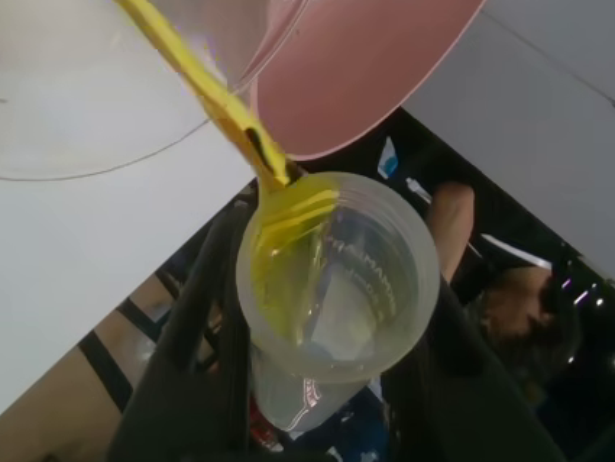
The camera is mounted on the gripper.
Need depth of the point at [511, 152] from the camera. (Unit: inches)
Roughly 20.7 in from the viewpoint.
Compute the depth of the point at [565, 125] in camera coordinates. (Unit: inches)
Roughly 16.3 in.
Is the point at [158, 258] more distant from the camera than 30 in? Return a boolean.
False
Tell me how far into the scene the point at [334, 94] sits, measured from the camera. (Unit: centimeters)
Roughly 24.8 cm from the viewpoint.
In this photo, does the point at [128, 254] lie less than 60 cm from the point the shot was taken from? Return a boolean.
True
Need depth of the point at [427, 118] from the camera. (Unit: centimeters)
The point at [427, 118] sits about 65.6 cm away.
